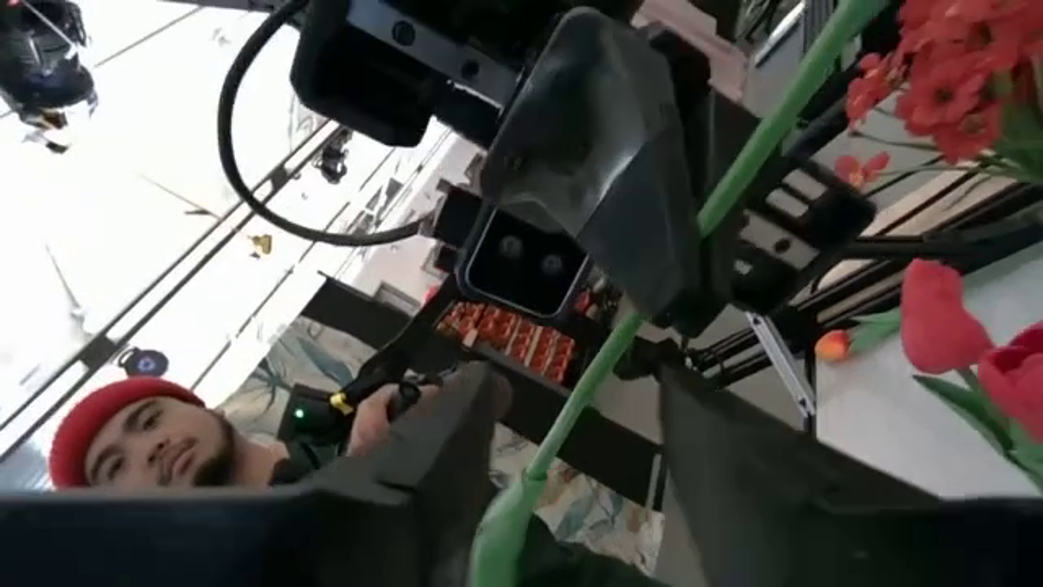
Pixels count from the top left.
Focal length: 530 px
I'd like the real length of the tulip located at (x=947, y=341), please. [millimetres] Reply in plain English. The maximum extent of the tulip located at (x=947, y=341) is roughly 45 mm.
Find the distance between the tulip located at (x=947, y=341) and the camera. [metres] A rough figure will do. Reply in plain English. Relative to the camera, the tulip located at (x=947, y=341) sits at a depth of 0.20 m.
